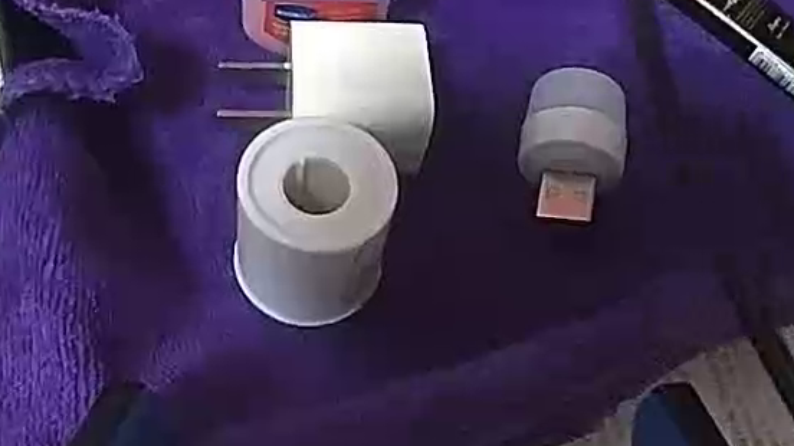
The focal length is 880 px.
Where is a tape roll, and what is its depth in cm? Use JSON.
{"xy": [312, 181], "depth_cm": 16.3}
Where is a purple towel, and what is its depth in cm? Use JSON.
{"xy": [305, 416], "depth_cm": 13.5}
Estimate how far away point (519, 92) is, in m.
0.213
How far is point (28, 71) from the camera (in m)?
0.155
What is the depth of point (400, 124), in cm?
17.5
